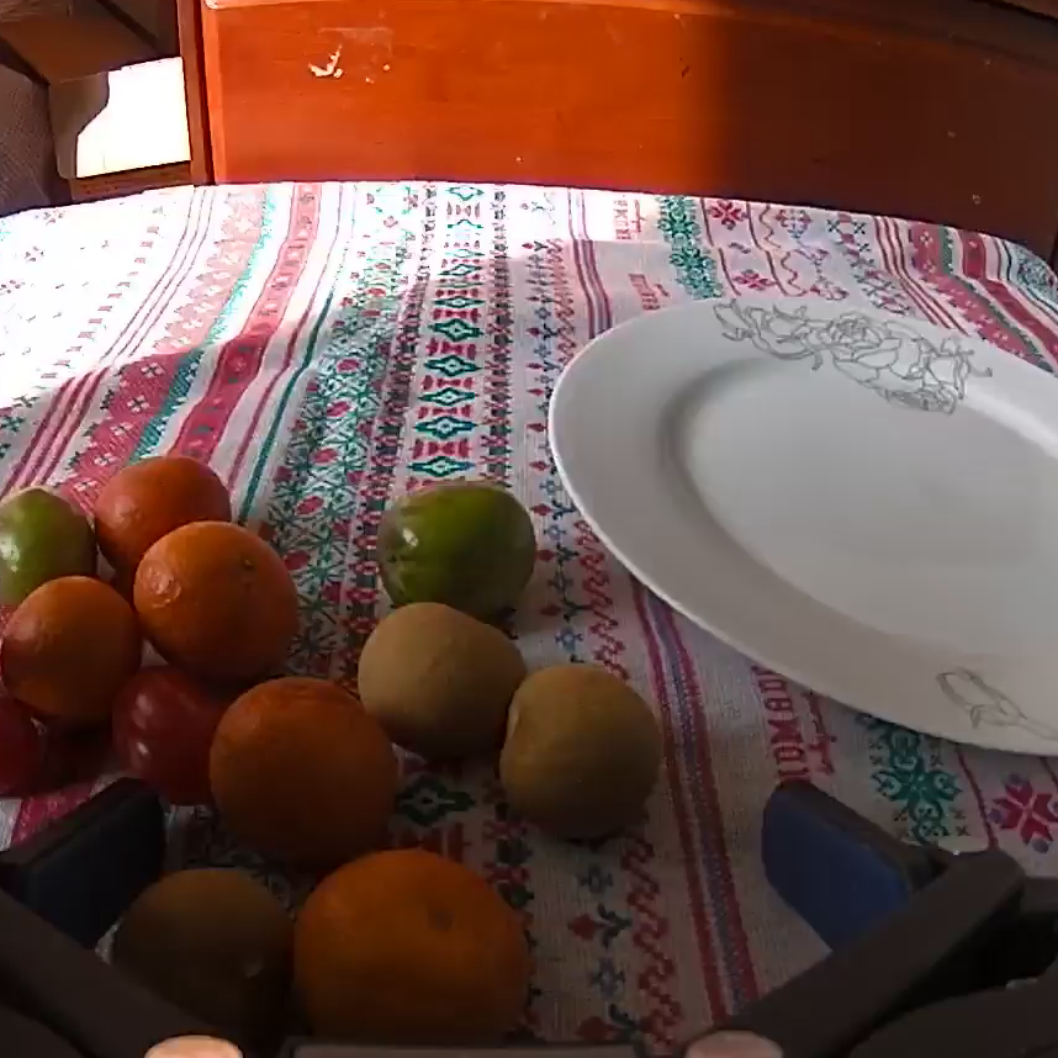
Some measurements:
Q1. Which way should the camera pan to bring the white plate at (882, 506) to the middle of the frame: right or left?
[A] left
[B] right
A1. B

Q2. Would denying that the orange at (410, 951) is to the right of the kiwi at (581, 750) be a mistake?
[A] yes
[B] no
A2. B

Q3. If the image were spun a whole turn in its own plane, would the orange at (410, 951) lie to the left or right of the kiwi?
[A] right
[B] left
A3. B

